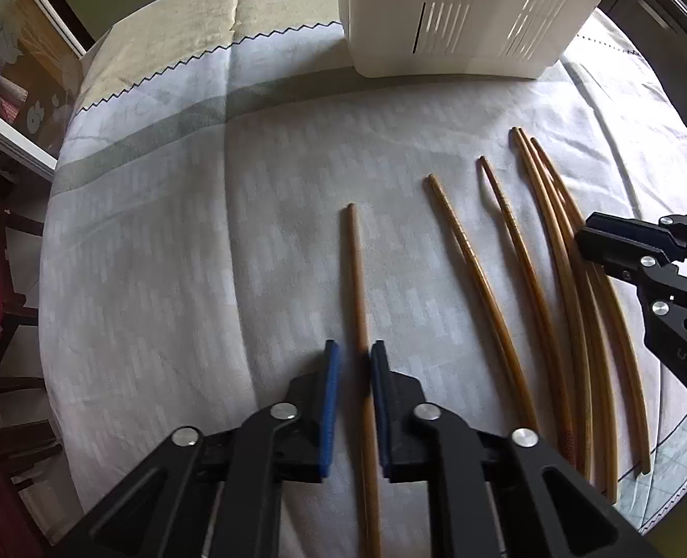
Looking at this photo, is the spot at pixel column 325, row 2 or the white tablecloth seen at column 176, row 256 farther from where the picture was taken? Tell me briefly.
Probably the spot at pixel column 325, row 2.

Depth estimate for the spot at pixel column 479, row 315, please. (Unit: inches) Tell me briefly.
Its depth is about 5.2 in.

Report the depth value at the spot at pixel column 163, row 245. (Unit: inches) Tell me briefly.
5.5 in or so.

